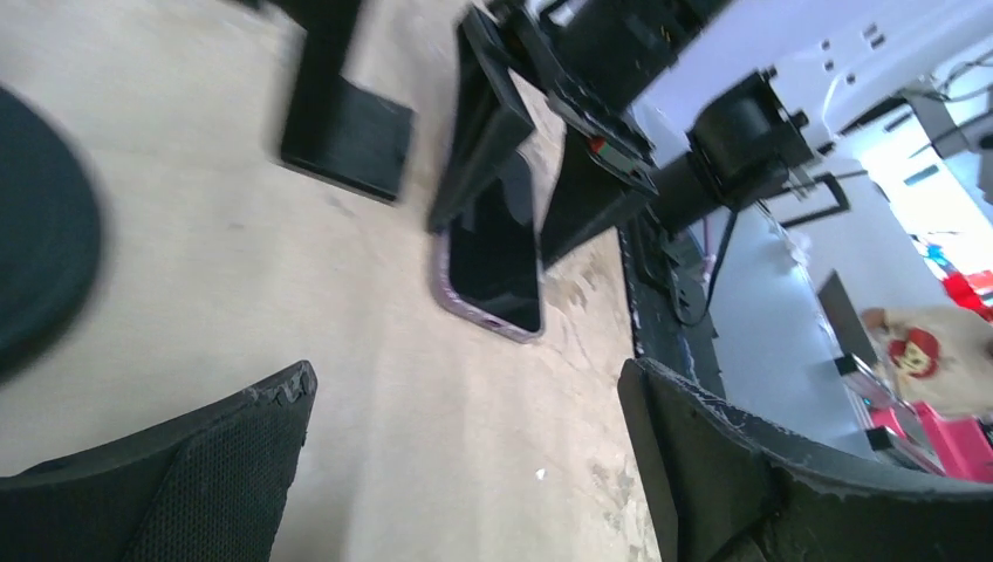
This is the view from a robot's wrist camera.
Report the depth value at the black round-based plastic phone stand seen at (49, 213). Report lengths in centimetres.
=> 14.4
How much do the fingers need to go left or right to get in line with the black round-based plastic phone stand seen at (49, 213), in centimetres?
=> left 12.3
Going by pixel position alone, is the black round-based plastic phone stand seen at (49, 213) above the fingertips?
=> yes
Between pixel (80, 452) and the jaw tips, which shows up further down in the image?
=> pixel (80, 452)
